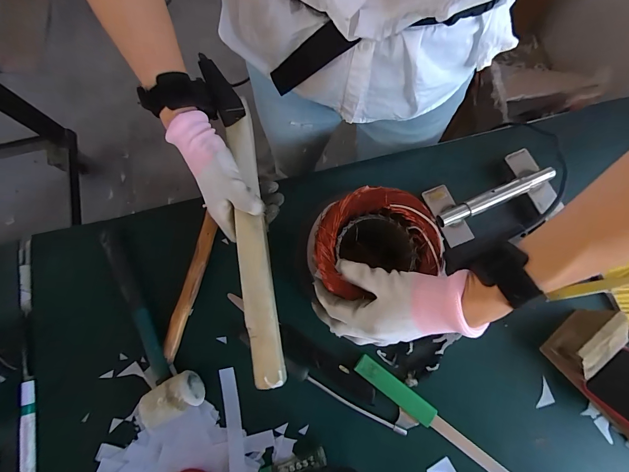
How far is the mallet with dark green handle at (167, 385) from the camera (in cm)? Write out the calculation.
Edge pixels: (111, 229), (151, 428)
Actual span ≈ 27.5 cm
Apparent span = sqrt((151 - 111)^2 + (428 - 229)^2) = 203 px
Focal length ≈ 310 px
Distance = focal length * actual span / apparent span = 310 * 27.5 / 203 = 42.0 cm
